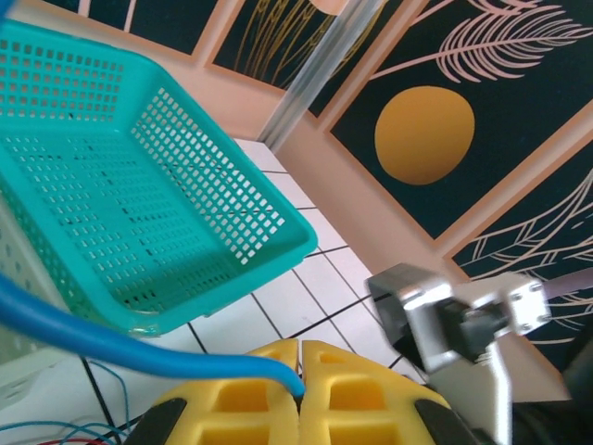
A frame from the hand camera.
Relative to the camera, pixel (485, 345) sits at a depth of 5.9 inches.
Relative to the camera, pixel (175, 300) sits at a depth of 14.4 inches.
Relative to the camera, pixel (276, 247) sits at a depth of 16.8 inches.
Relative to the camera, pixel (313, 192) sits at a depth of 31.5 inches.
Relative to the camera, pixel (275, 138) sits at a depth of 32.9 inches.
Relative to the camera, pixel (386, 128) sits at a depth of 27.6 inches.
